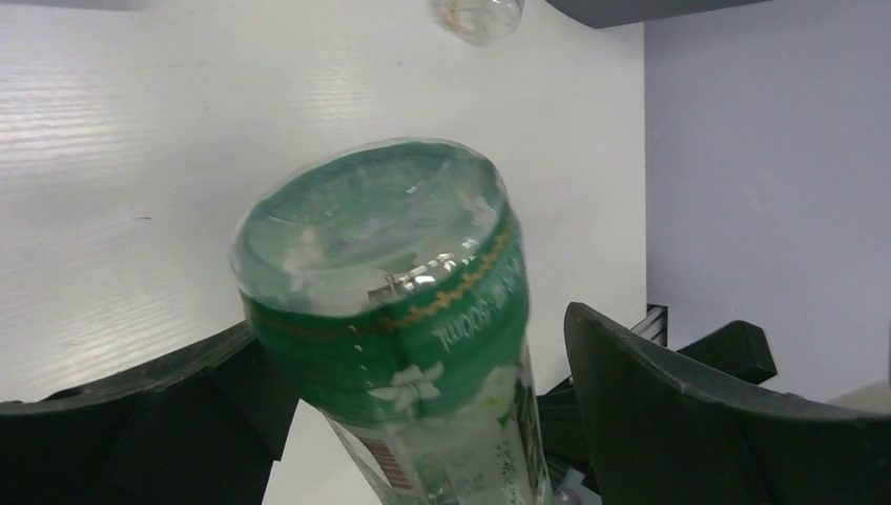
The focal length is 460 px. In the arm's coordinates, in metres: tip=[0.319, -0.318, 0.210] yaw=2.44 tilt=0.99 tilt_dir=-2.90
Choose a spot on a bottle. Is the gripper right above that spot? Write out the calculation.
Bottle: at (483, 20)
Going straight down, the gripper lands at: (243, 250)
Gap right in the picture ≈ 0.215 m
Gap up in the picture ≈ 0.189 m
Picture right, in the arm's axes = (cos(yaw), sin(yaw)) = (cos(2.44), sin(2.44)) = (-0.764, 0.645)
Picture up, in the arm's axes = (-sin(yaw), cos(yaw)) = (-0.645, -0.764)
Move = gap right × picture right + gap up × picture up = 0.215 × (-0.764, 0.645) + 0.189 × (-0.645, -0.764) = (-0.286, -0.006) m
New position = tip + move = (0.319, -0.318) + (-0.286, -0.006) = (0.033, -0.324) m
Length of the move = √((-0.286)² + (-0.006)²) = 0.286 m
Lined up (within 0.02 m)? 0.286 ≥ 0.02, so no
